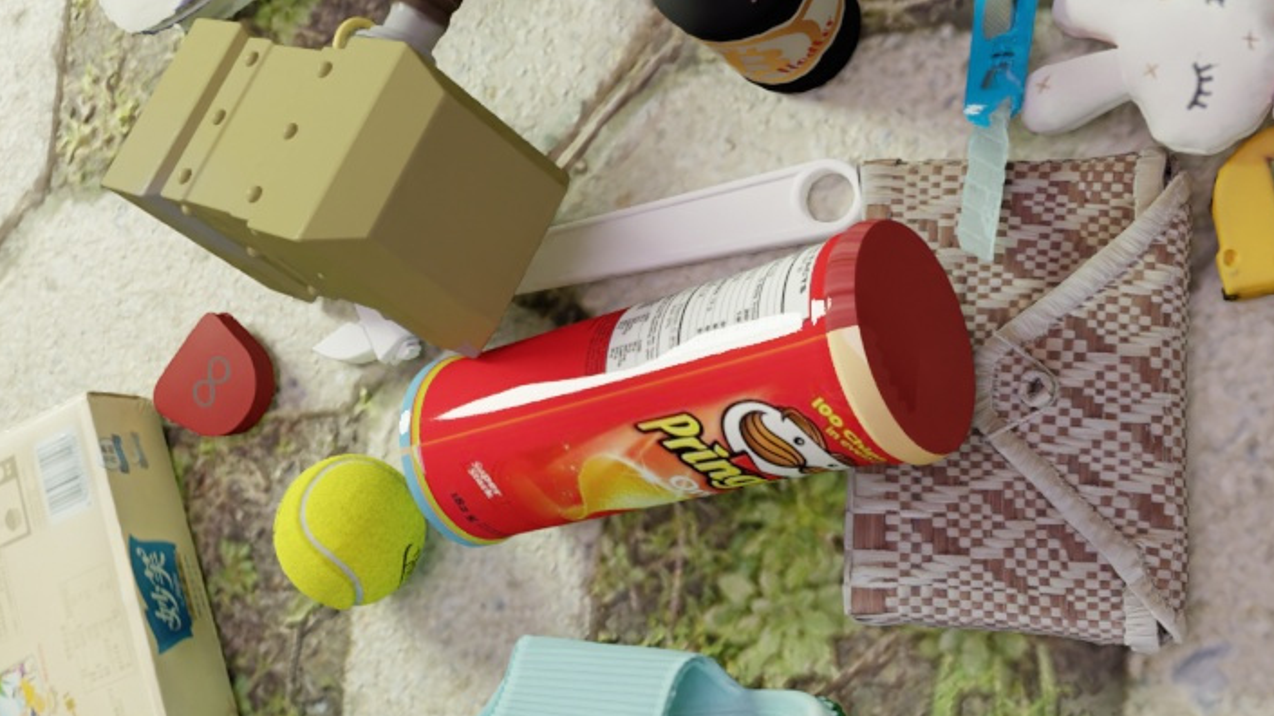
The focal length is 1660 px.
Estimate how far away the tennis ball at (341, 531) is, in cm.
72.1
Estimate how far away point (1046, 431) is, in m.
0.599
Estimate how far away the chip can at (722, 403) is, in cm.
63.3
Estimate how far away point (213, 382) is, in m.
0.781
